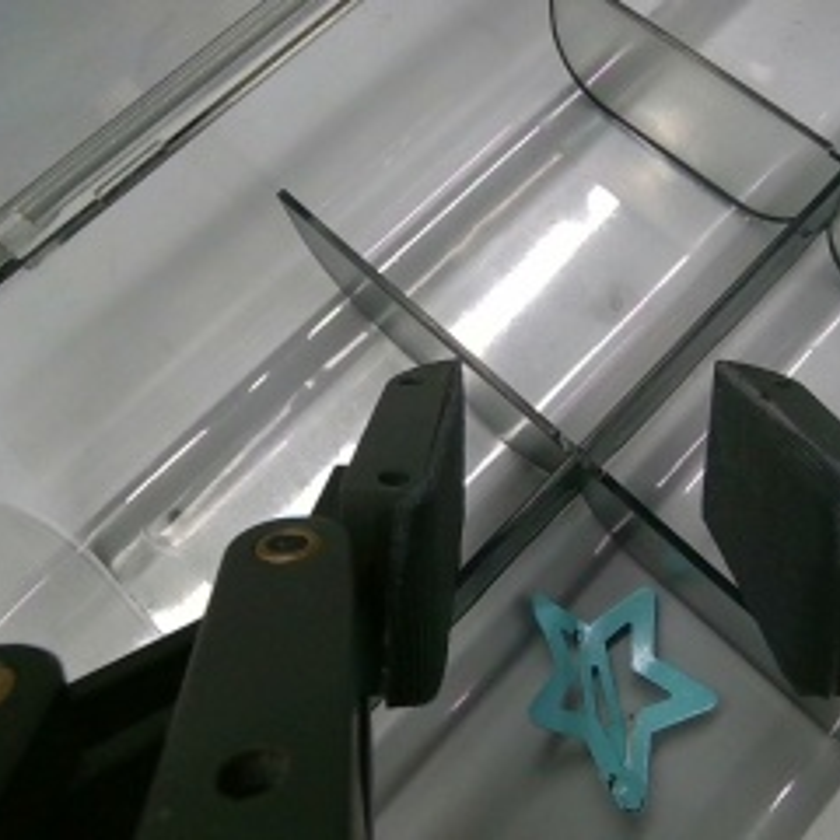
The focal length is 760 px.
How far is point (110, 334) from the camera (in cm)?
13.4
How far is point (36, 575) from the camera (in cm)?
11.6
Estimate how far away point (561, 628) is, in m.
0.11
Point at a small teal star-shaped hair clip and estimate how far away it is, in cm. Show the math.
Position in the image: (621, 743)
Endpoints: (535, 598), (664, 727)
Size in pixels = sqrt((664 - 535)^2 + (727 - 598)^2) = 182 px
Real size: about 2.5 cm
Distance = focal length * real size / size in pixels = 760 * 2.5 / 182 = 10.4 cm
